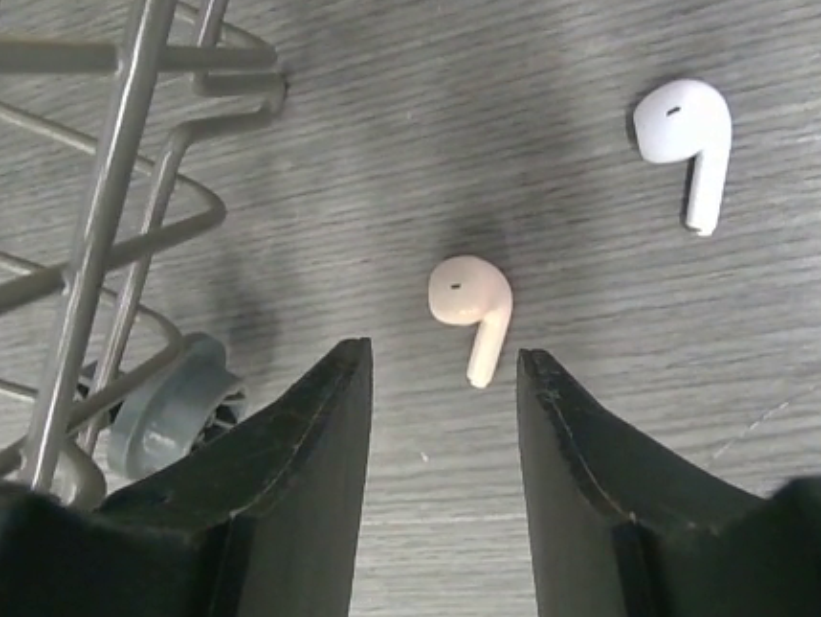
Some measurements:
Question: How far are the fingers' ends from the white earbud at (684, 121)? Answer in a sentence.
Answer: The gap is 6.7 centimetres.

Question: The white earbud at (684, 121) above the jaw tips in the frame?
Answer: Yes.

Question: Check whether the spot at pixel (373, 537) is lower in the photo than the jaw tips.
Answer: Yes.

